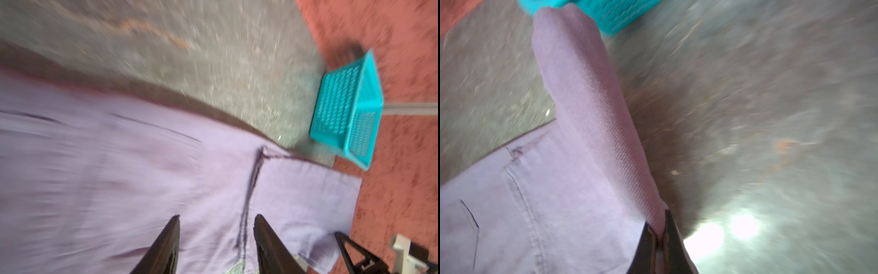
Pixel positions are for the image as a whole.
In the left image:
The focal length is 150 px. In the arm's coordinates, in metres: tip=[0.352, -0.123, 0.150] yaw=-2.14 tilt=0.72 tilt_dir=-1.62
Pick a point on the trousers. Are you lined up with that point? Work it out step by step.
Trousers: at (119, 177)
Going straight down, the gripper lands at: (155, 169)
Offset right in the picture ≈ -0.038 m
Offset up in the picture ≈ -0.002 m
Picture right, in the arm's axes = (cos(yaw), sin(yaw)) = (cos(-2.14), sin(-2.14)) = (-0.539, -0.842)
Picture up, in the arm's axes = (-sin(yaw), cos(yaw)) = (0.842, -0.539)
Move = offset right · picture right + offset up · picture up = -0.038 · (-0.539, -0.842) + (-0.002) · (0.842, -0.539) = (0.019, 0.033) m
New position = tip + move = (0.352, -0.123) + (0.019, 0.033) = (0.371, -0.090) m
Distance to move = √(0.019² + 0.033²) = 0.038 m
Lined up (within 0.02 m)? 0.038 ≥ 0.02, so no
